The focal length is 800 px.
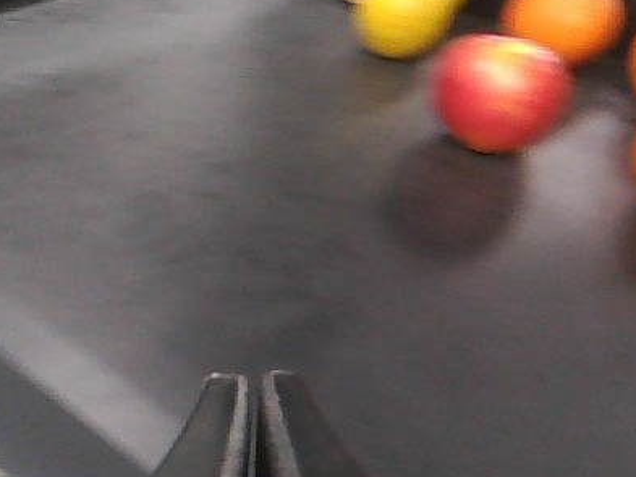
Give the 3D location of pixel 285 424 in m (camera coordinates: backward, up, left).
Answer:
(-0.099, -0.023, 0.004)

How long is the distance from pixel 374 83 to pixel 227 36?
16.9 centimetres

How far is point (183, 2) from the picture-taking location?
0.877 meters

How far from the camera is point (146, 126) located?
638 millimetres

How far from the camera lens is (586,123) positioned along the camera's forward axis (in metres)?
0.704

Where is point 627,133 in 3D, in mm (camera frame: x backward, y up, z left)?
(-698, 88, -257)

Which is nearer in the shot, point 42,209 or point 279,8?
point 42,209

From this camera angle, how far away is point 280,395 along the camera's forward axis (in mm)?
109

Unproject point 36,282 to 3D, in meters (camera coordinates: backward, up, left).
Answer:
(-0.468, -0.026, 0.169)

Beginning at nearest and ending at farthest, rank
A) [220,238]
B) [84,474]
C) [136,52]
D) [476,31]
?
[84,474]
[220,238]
[136,52]
[476,31]

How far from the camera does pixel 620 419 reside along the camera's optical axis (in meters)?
0.431

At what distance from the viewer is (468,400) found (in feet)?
1.410

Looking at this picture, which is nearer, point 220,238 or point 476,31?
point 220,238

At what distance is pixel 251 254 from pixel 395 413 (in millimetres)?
149

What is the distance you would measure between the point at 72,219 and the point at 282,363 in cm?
18.8

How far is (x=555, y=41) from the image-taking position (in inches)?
30.39

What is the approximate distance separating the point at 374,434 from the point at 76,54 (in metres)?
0.501

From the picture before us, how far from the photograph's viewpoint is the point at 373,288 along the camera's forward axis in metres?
0.497

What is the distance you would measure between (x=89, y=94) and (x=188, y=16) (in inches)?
8.36

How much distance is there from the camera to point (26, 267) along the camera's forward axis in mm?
478

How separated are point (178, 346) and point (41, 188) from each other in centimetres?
18.9

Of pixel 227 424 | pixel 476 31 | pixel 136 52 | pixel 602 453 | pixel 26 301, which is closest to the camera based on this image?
pixel 227 424
